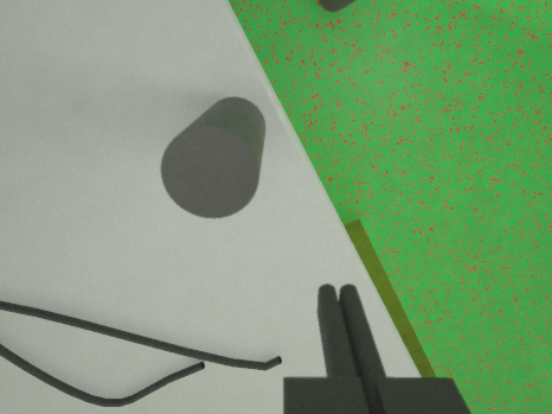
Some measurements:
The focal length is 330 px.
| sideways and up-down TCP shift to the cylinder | Left: 3.7 cm / up: 4.0 cm |
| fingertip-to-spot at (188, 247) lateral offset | Left: 6.8 cm |
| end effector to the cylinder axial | 1.5 cm |
